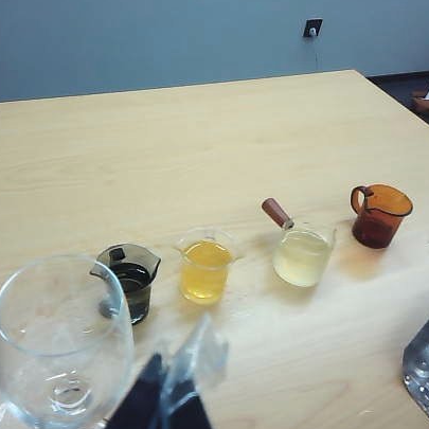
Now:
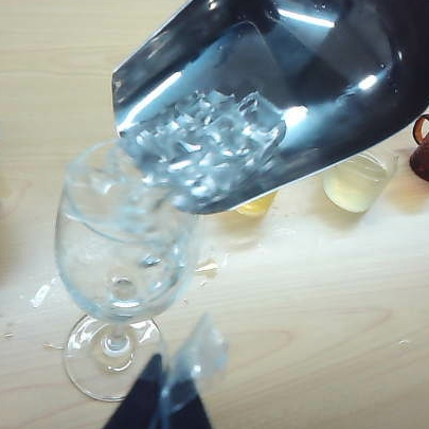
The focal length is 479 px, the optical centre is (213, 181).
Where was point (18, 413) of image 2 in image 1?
out of view
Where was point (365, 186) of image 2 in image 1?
[311, 261]
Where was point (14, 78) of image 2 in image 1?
out of view
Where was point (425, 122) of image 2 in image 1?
[359, 193]
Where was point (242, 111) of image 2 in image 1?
moved
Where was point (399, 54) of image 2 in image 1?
moved
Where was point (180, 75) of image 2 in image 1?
moved
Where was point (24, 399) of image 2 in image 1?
out of view
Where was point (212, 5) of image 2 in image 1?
moved
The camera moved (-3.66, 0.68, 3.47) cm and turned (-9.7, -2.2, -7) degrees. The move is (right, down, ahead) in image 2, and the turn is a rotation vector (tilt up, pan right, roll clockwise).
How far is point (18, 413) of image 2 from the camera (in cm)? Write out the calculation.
In image 1: out of view, so can't triangulate
Estimated depth ≈ 33.3 cm
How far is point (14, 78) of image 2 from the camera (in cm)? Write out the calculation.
In image 1: out of view, so can't triangulate
Estimated depth ≈ 54.4 cm
